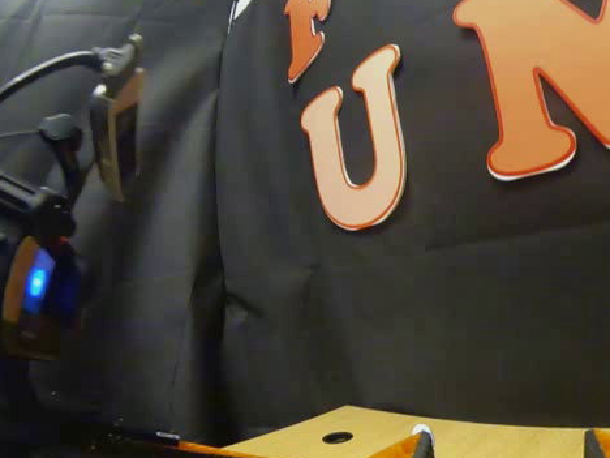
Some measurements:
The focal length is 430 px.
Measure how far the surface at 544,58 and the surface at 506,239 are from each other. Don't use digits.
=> ten inches
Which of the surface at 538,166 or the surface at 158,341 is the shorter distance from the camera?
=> the surface at 538,166
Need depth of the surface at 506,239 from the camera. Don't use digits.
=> nineteen inches
